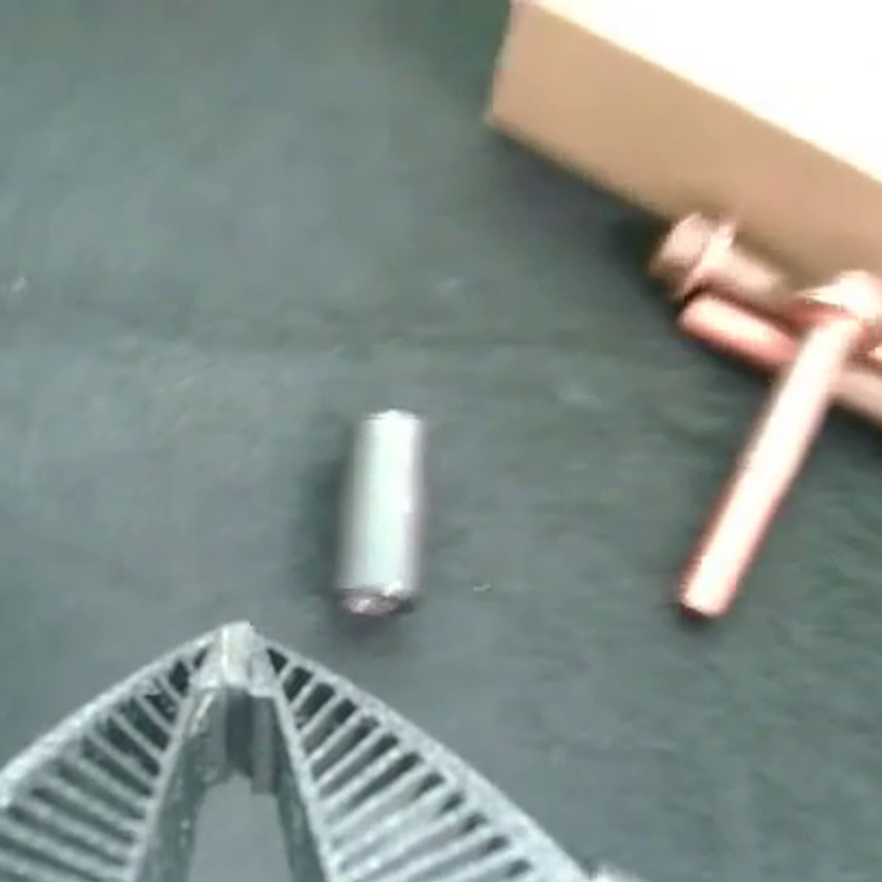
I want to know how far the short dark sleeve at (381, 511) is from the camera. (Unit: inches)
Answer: I'd say 7.1 in.
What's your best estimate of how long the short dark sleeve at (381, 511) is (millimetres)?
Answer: around 40 mm
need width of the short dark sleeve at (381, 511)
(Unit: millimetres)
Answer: About 16 mm across.
